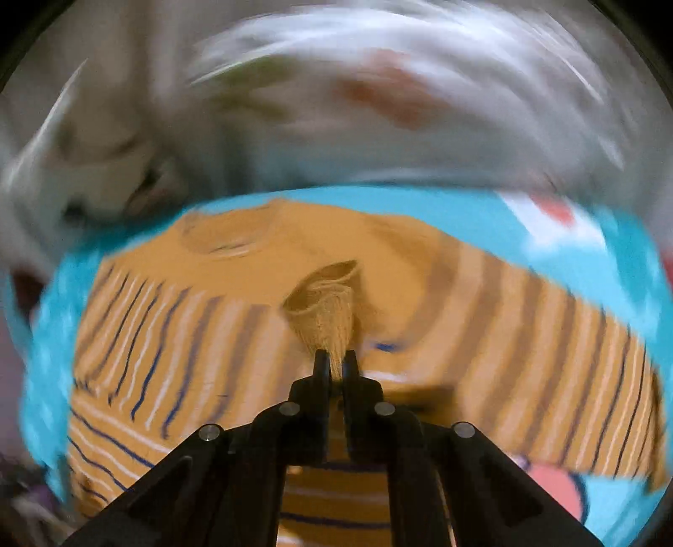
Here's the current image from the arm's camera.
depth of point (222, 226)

25.5 centimeters

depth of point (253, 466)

5.1 centimeters

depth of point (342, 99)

17.7 centimeters

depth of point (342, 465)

13.7 centimeters

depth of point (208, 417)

16.4 centimeters

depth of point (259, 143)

24.3 centimeters

